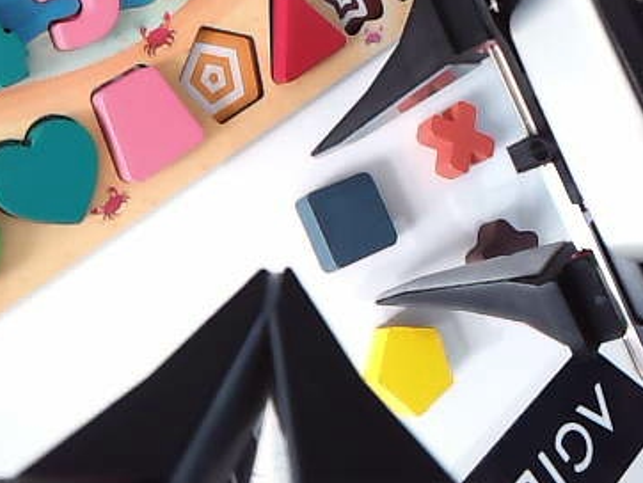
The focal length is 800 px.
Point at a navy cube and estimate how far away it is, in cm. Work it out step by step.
Position in the image: (347, 222)
Opposite edges: (331, 185), (363, 259)
Span in pixels = √((363 − 331)² + (259 − 185)²) = 81 px
Real span ≈ 3.1 cm
Depth = focal length × real span ÷ span in pixels = 800 × 3.1 ÷ 81 = 30.6 cm
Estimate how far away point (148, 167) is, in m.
0.277
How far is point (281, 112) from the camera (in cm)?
31.7
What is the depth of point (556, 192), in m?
0.268
